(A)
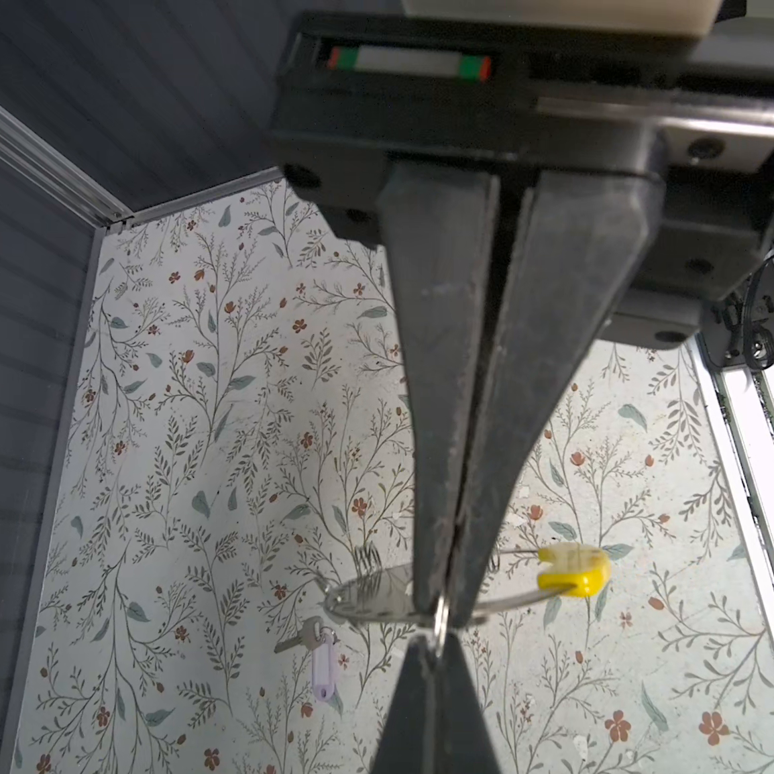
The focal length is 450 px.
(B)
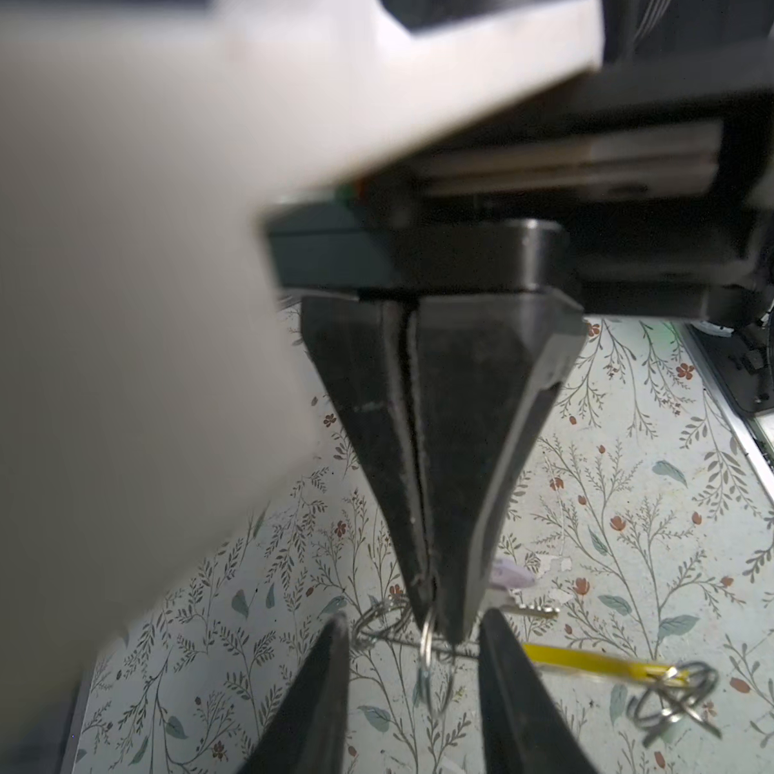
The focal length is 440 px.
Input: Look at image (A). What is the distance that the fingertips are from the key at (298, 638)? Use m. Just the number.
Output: 0.37
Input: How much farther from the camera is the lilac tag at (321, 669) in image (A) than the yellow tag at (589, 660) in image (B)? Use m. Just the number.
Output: 0.07
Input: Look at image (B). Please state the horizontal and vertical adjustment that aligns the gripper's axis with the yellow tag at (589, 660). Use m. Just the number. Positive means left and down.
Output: -0.14, +0.23
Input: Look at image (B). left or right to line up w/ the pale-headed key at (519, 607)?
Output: right
